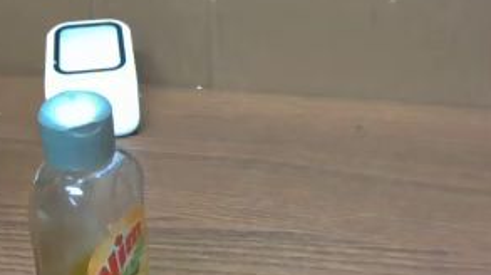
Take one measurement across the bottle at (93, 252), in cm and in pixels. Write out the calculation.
Real span ≈ 4.9 cm
Edge pixels: (36, 258), (144, 247)
Span in the image = √((144 - 36)² + (258 - 247)²) = 109 px
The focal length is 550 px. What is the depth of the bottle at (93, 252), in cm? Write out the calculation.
Depth = focal length · real span / span in the image = 550 · 4.9 / 109 = 24.7 cm
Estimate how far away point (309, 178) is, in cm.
47.1
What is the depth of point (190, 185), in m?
0.465
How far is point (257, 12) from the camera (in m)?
0.605
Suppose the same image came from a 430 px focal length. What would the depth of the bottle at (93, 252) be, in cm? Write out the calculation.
Depth = focal length · real span / span in the image = 430 · 4.9 / 109 = 19.3 cm
